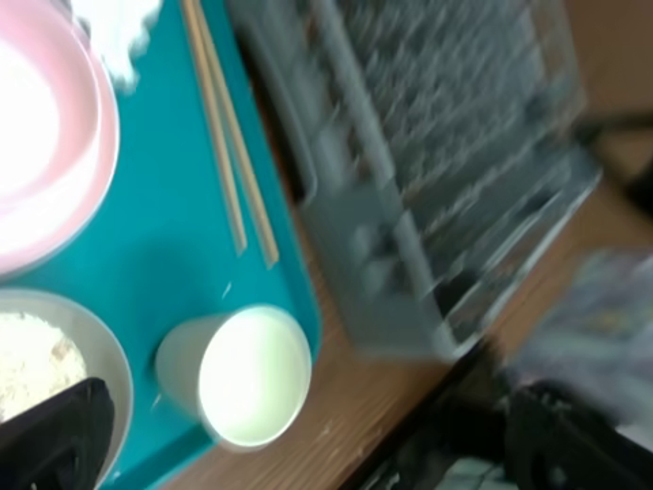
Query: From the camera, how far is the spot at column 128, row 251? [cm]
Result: Maybe 29.1 centimeters.
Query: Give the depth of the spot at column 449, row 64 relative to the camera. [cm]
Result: 55.8 centimeters from the camera.
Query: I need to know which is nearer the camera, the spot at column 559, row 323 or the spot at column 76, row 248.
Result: The spot at column 76, row 248 sits closer.
